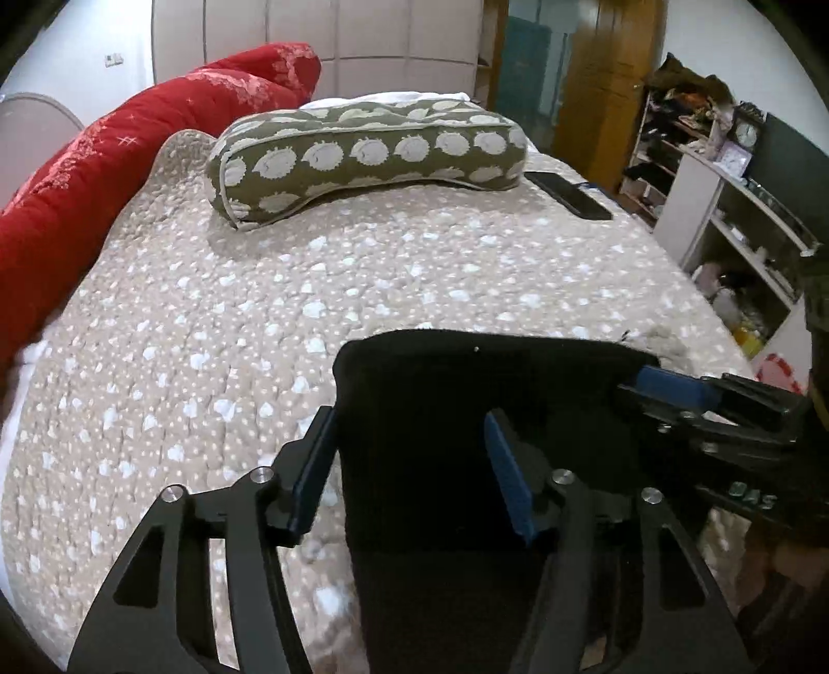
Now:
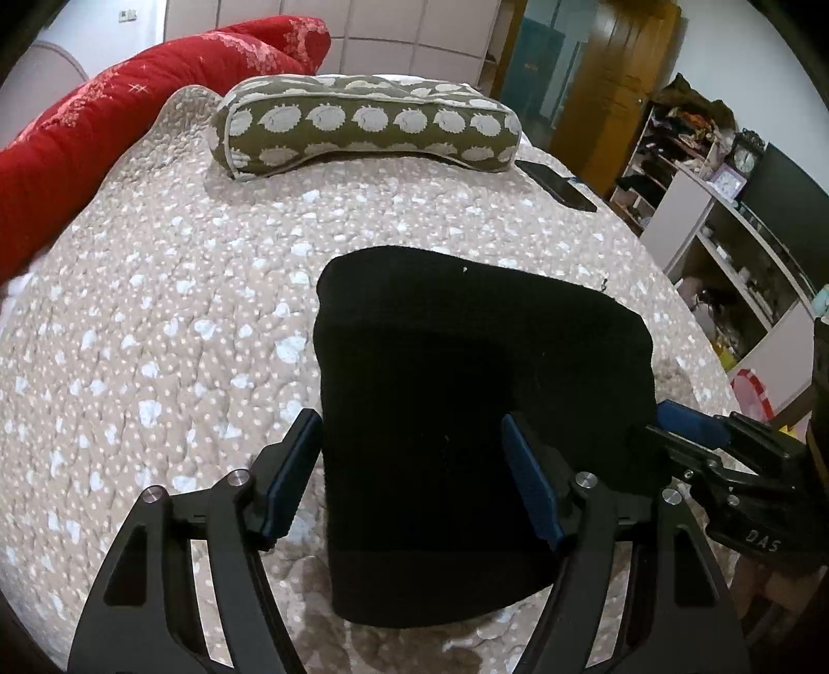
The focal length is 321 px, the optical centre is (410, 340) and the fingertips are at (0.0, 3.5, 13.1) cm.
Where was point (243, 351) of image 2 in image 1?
[266, 431]
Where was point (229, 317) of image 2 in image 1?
[248, 394]
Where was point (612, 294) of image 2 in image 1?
[638, 317]
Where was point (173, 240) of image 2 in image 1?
[182, 305]
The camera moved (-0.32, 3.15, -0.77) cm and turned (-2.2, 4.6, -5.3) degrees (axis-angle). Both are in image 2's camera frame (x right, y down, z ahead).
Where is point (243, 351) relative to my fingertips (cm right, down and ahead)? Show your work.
Same point in image 1: (266, 431)
Lens distortion: too large to triangulate
Depth by eye ~ 16.8 cm
Right of the camera ~ -9.7 cm
Down from the camera ~ 0.6 cm
Offset = (right, down, depth) - fingertips = (-9.7, 0.6, 16.8) - (0.0, 3.5, 13.1) = (-9.7, -2.9, 3.7) cm
Between the fingers? no
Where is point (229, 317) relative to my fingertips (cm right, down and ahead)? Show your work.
Same point in image 1: (248, 394)
Lens distortion: too large to triangulate
Depth by eye ~ 17.9 cm
Right of the camera ~ -11.4 cm
Down from the camera ~ -1.5 cm
Offset = (right, down, depth) - fingertips = (-11.4, -1.5, 17.9) - (0.0, 3.5, 13.1) = (-11.4, -5.0, 4.8) cm
Between the fingers? no
